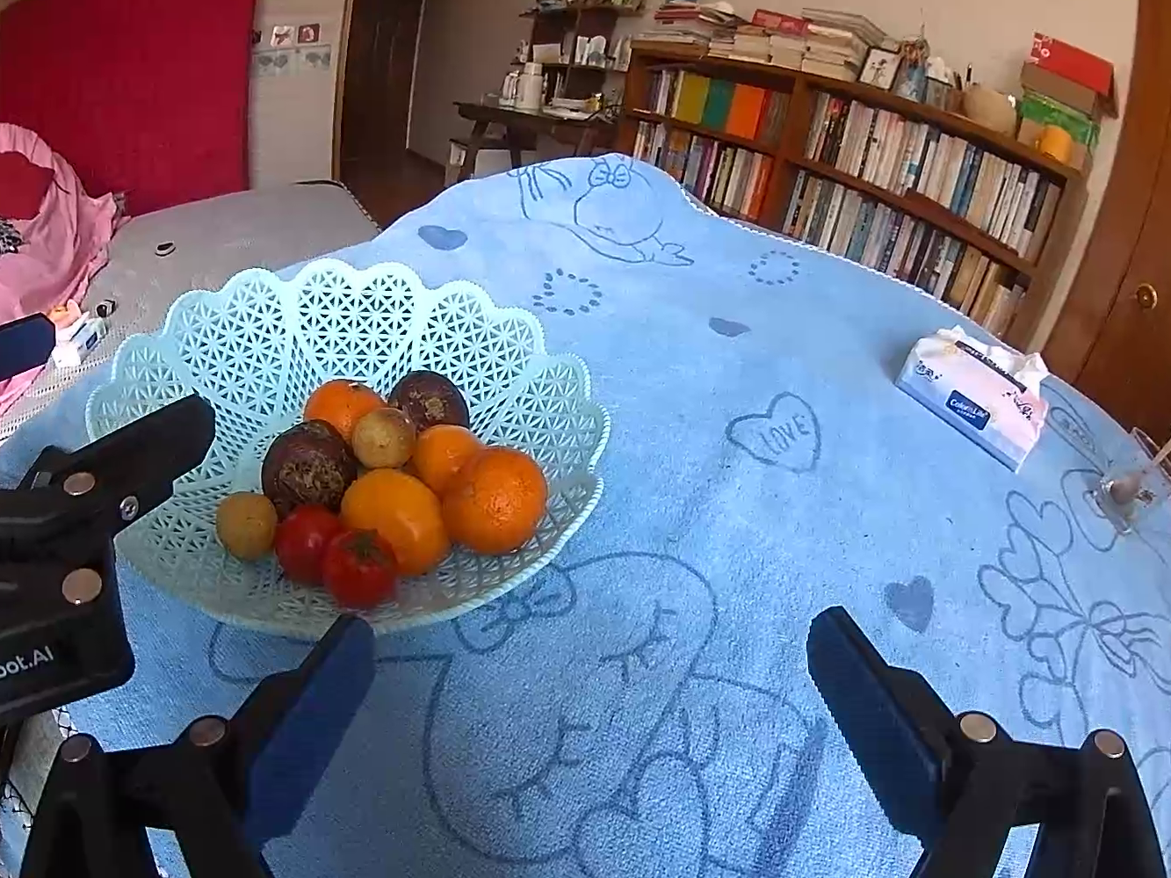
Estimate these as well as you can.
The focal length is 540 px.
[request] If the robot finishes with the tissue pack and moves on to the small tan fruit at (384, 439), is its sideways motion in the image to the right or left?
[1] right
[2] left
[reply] 2
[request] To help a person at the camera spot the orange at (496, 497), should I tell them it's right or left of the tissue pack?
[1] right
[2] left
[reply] 2
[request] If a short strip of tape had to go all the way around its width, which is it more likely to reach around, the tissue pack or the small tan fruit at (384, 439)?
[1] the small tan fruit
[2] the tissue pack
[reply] 1
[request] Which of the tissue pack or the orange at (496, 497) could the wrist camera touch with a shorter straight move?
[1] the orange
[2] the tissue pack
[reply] 1
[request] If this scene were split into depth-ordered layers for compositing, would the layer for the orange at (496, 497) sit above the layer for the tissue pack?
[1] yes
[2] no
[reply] 1
